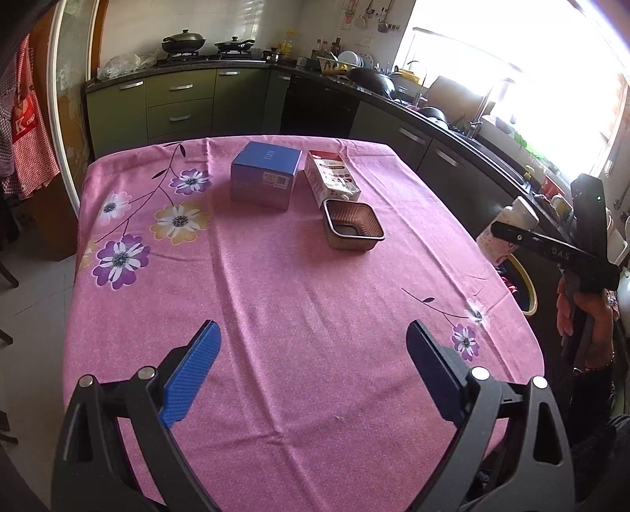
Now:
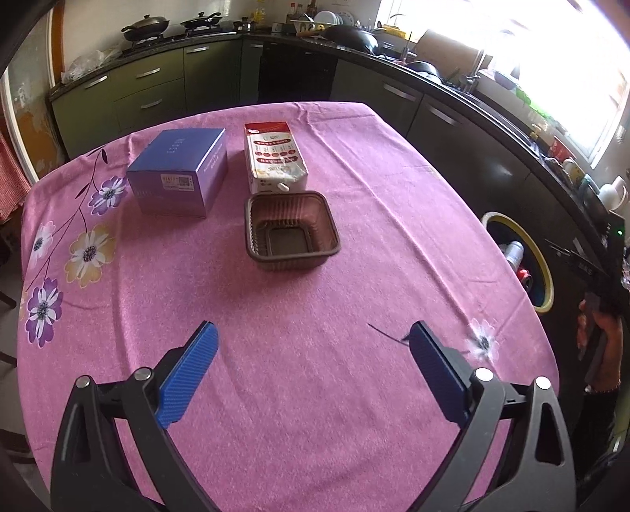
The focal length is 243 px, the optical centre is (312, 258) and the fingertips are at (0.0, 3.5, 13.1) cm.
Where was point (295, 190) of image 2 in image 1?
[352, 200]
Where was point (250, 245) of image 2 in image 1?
[331, 227]
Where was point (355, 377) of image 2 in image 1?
[397, 318]
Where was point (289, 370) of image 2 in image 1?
[356, 309]
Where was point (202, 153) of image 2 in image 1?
[294, 164]
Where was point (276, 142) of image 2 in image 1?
[334, 167]
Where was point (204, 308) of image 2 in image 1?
[295, 266]
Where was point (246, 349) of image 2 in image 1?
[327, 294]
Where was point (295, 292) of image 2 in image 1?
[354, 263]
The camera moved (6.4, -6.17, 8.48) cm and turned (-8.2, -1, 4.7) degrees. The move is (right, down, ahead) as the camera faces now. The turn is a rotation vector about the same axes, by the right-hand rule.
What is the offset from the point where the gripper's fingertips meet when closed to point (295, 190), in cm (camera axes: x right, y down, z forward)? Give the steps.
Match in image 1: (352, 200)
Lens distortion: small
With the camera's turn undone = (352, 200) rotated by (8.2, 1, -4.7) degrees = (352, 158)
Shift in x = 352 - 295 = 57 px
Pixels from centre = 352 - 312 = 40 px
Depth = (focal length × move right - pixels from centre × move ahead) / shift = (243 × 6.4 - 40 × 8.48) / 57 = (1555.2 - 339.2) / 57 = 1216 / 57 = 21.3 cm
Right of the camera ≈ -1.6 cm
Down from the camera ≈ -6.2 cm
Offset = (right, down, depth) - fingertips = (-1.6, -6.2, 21.3) - (0.0, 3.5, 13.1) = (-1.6, -9.7, 8.2) cm
Between the fingers? no
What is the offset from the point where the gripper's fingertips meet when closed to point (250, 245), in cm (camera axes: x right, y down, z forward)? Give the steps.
Match in image 1: (331, 227)
Lens distortion: small
With the camera's turn undone = (331, 227) rotated by (8.2, 1, -4.7) degrees = (332, 189)
Shift in x = 332 - 250 = 82 px
Pixels from centre = 332 - 312 = 20 px
Depth = (focal length × move right - pixels from centre × move ahead) / shift = (243 × 6.4 - 20 × 8.48) / 82 = (1555.2 - 169.6) / 82 = 1385.6 / 82 = 16.9 cm
Right of the camera ≈ -4.5 cm
Down from the camera ≈ -0.9 cm
Offset = (right, down, depth) - fingertips = (-4.5, -0.9, 16.9) - (0.0, 3.5, 13.1) = (-4.5, -4.4, 3.8) cm
Between the fingers? no
